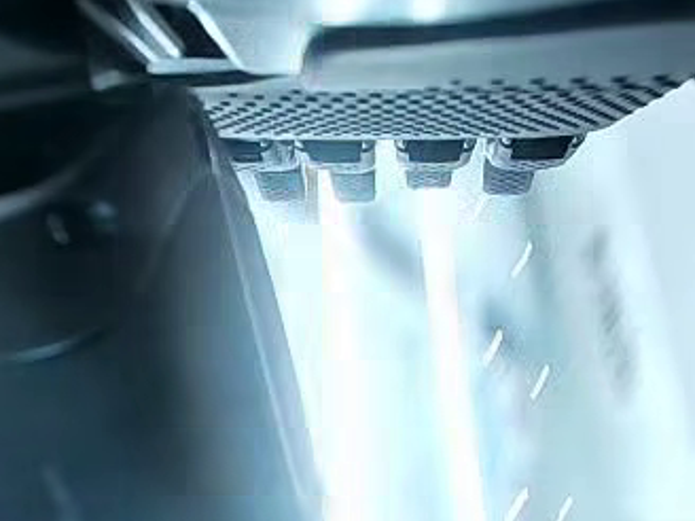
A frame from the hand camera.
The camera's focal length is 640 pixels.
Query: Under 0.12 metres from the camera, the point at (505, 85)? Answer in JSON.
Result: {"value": true}
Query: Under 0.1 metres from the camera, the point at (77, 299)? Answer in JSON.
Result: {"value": true}
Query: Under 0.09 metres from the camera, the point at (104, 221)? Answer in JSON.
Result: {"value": true}
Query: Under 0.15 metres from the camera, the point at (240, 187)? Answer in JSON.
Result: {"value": true}
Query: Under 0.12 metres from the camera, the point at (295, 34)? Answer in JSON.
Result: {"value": true}
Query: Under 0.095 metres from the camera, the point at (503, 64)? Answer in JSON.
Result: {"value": true}
